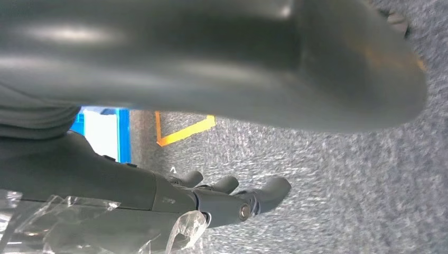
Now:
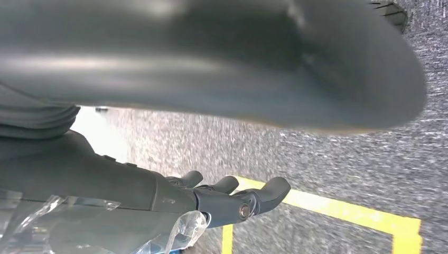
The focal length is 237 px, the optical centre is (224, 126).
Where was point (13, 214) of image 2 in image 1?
[13, 214]
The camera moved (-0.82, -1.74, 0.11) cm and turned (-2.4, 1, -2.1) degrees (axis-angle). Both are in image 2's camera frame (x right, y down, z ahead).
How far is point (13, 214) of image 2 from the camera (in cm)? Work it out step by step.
Match in image 1: (13, 214)
Lens distortion: small
Corrected for the turn = (13, 214) rotated by (2.4, -1, 2.1) degrees = (6, 196)
Disparity in y = 196 - 214 = -18 px
Pixels from centre = 196 - 126 = 70 px
Depth = (focal length * move down - pixels from centre * move ahead) / disparity = (237 * (-1.74) - 70 * 0.11) / (-18) = (-412.38 - 7.7) / (-18) = -420.08 / (-18) = 23.3 cm
